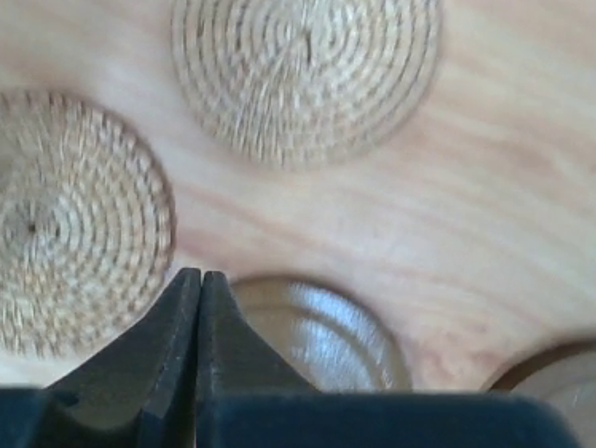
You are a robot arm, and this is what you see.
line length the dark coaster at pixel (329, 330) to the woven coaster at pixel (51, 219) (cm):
11.8
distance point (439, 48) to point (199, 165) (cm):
10.0
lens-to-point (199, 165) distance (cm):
24.0
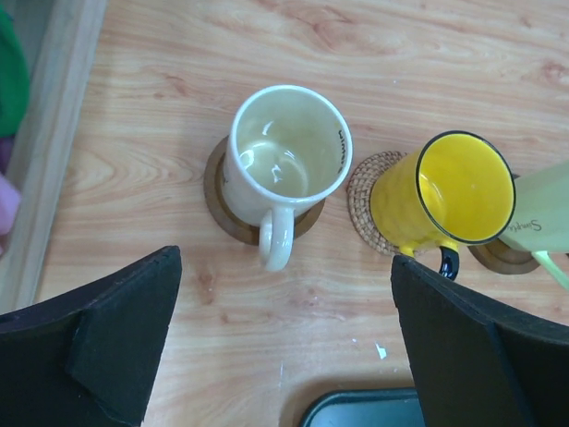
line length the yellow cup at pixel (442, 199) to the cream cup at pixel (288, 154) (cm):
15.6
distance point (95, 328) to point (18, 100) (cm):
21.5
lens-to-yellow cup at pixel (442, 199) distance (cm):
34.5
